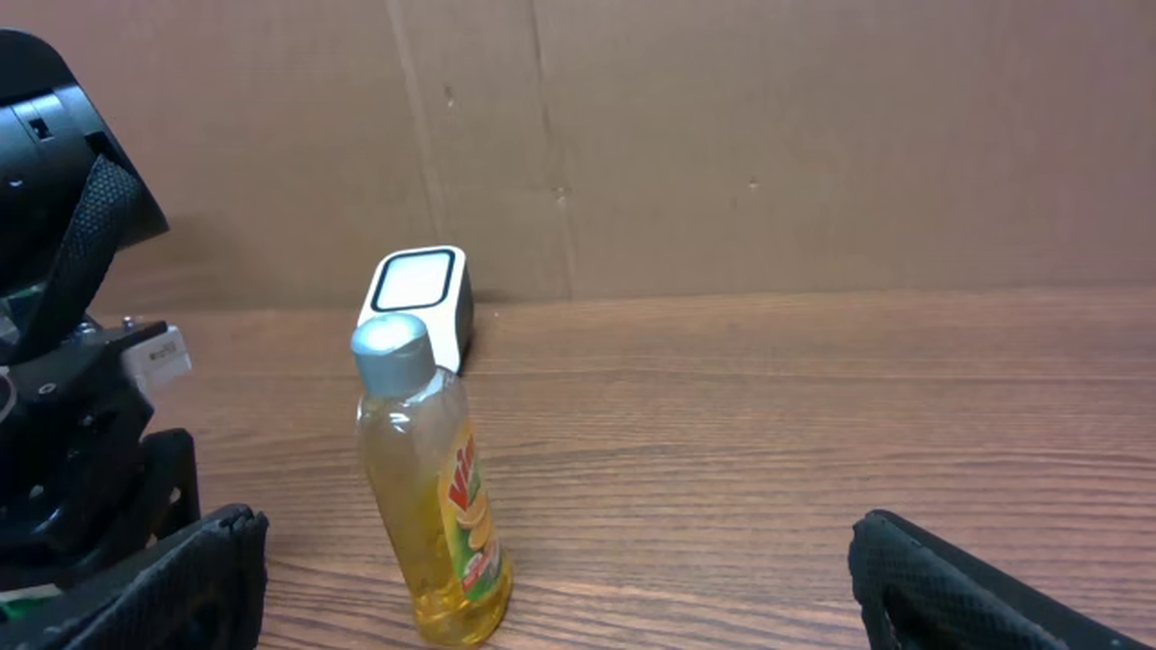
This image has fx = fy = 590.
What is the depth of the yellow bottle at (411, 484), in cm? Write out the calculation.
Real span ~ 4.5 cm
Endpoints: (375, 494), (479, 466)
Span in pixels = sqrt((479 - 375)**2 + (494 - 466)**2) = 108 px
Distance from the camera = focal length * real span / span in pixels = 590 * 4.5 / 108 = 24.6 cm
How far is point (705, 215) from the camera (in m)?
0.588
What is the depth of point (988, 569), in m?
0.072
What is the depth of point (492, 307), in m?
0.669
